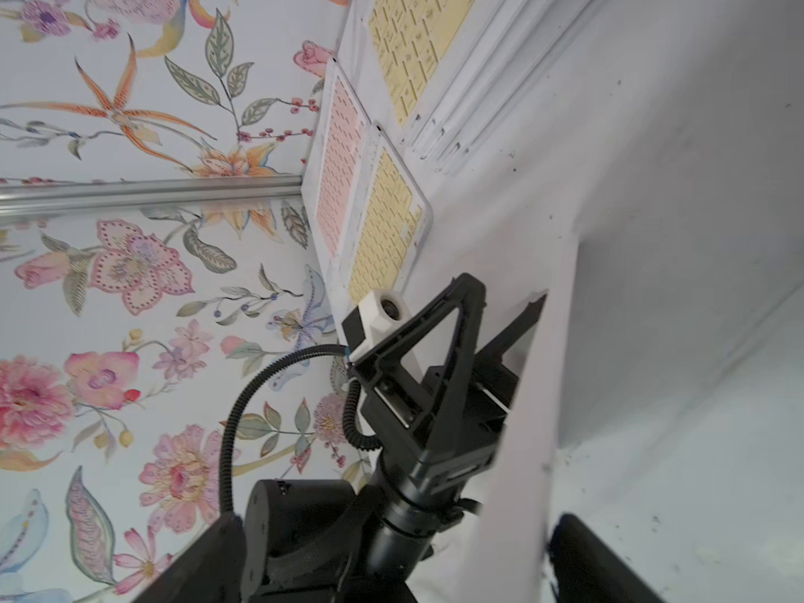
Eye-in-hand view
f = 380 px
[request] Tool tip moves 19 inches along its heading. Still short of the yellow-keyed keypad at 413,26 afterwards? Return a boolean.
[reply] false
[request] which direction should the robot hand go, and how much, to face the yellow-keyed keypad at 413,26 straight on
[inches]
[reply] 0.4 inches right / 5.7 inches up
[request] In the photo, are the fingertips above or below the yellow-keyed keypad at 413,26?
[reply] below
